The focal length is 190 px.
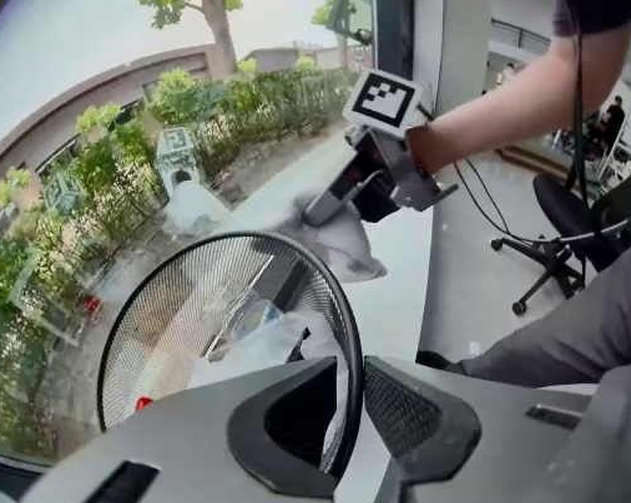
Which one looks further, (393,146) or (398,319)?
(398,319)

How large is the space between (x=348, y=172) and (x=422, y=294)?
0.303 m

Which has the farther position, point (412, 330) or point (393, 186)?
point (412, 330)

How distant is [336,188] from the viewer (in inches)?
7.87

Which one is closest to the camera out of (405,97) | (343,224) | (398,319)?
(405,97)

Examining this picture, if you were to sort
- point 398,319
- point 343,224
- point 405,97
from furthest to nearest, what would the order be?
point 398,319 > point 343,224 > point 405,97

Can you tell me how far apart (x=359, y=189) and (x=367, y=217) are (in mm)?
65

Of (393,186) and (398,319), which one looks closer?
(393,186)

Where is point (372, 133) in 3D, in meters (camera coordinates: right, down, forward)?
(0.051, -0.115, 0.162)

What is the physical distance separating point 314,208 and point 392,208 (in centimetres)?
10.0

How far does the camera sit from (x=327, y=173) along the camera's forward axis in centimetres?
66.6

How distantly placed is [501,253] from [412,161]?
0.939m

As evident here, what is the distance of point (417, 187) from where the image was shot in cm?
18.1

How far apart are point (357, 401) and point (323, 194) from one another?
0.622 ft

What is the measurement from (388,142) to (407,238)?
358mm

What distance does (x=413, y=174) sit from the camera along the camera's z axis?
17.3 centimetres

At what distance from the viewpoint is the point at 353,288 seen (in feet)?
1.315

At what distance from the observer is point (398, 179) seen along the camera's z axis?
180 millimetres

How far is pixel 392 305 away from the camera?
353mm

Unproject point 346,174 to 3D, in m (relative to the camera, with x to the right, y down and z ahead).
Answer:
(0.031, -0.082, 0.193)

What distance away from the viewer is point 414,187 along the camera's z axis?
0.598 ft

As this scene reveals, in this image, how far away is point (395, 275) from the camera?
39.7 centimetres

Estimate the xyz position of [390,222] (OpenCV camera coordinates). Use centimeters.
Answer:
(21.5, -8.8, 51.2)
